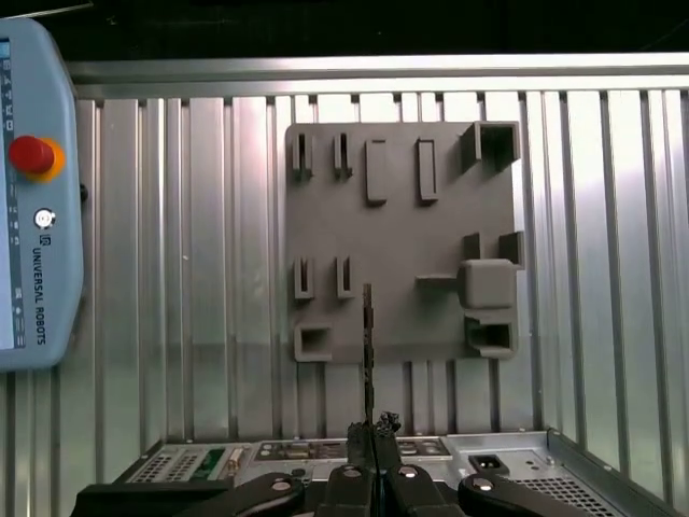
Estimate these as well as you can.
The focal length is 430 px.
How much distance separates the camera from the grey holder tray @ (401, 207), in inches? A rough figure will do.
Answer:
15 inches.
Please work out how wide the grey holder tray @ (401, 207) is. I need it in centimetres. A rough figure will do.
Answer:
20 centimetres.
